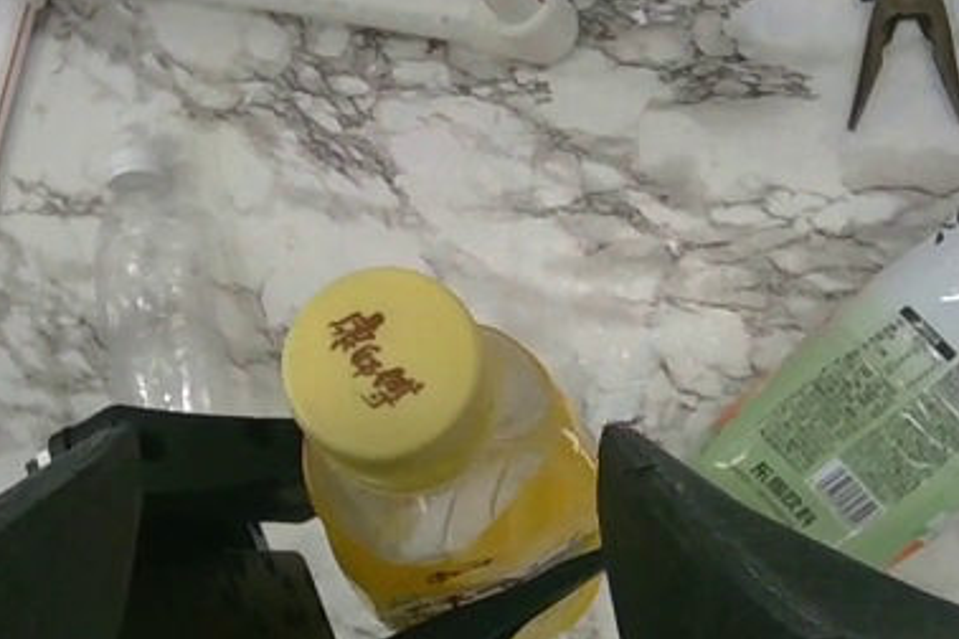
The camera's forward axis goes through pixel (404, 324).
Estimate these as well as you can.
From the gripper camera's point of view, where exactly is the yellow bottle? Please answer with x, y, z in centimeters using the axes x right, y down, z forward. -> (0.7, 2.0, 14.8)
